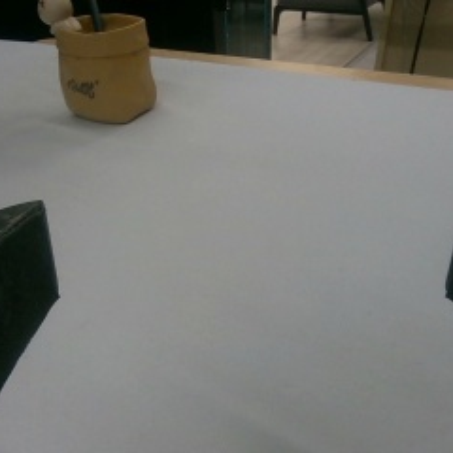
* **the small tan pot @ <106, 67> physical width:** 3 in
